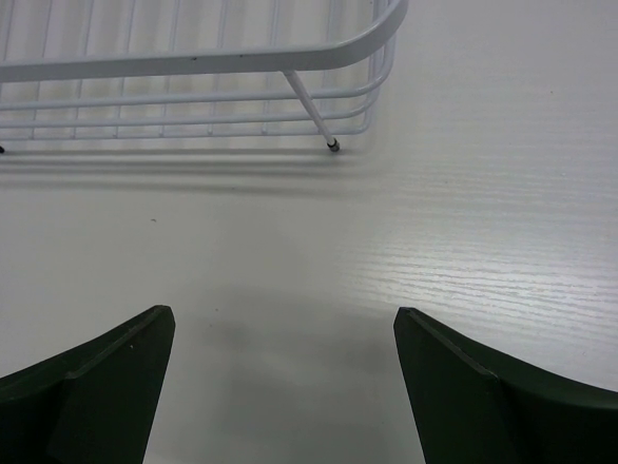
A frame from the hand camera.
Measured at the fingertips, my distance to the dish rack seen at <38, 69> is 11.5 cm.
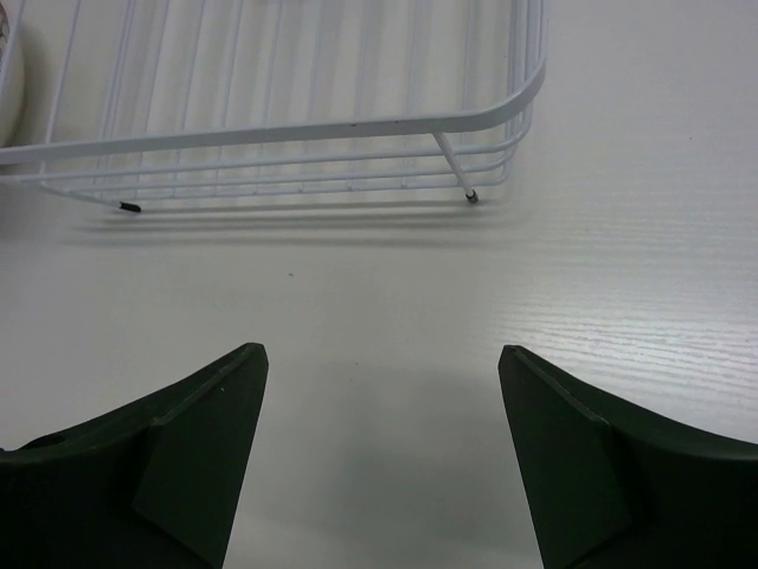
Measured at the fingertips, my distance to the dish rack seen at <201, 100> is 26.2 cm.
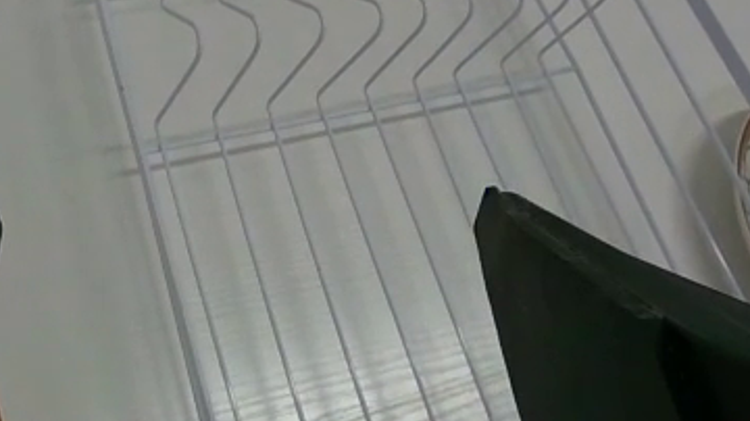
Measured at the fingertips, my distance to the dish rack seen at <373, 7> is 38.3 cm.
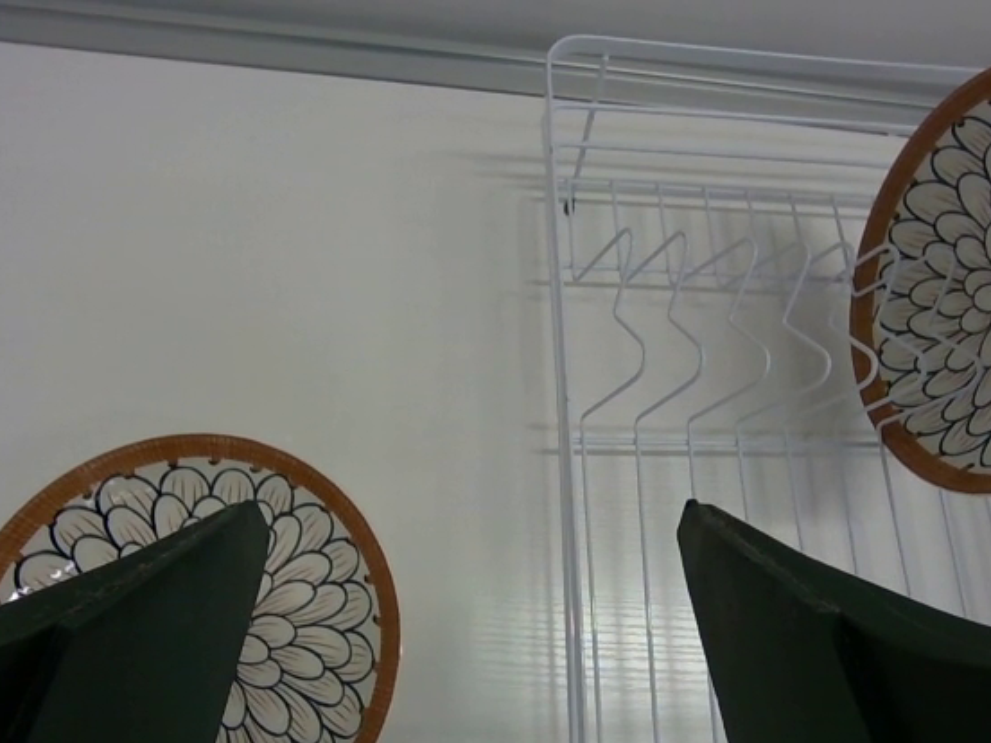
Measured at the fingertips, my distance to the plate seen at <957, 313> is 35.1 cm.
